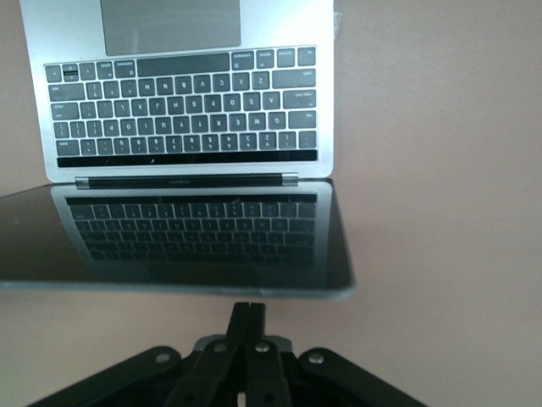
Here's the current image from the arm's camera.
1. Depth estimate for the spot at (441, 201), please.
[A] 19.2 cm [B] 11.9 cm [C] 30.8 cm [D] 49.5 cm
C
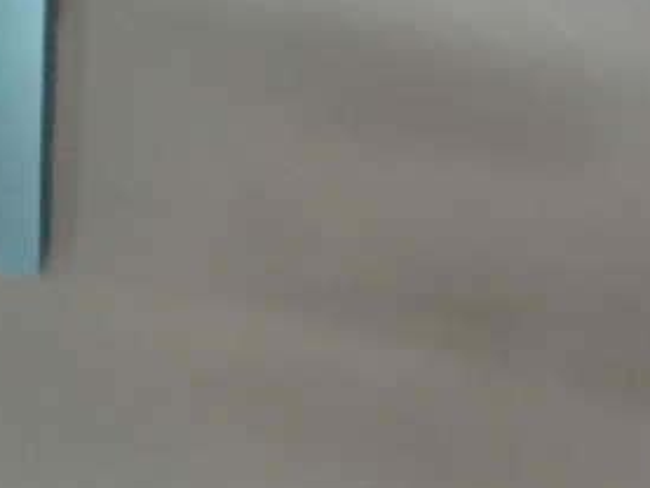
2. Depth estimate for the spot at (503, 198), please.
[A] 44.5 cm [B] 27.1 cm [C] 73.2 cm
A
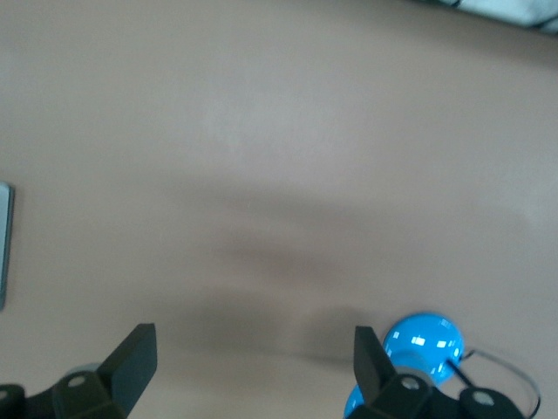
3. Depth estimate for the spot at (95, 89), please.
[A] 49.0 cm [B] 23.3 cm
A
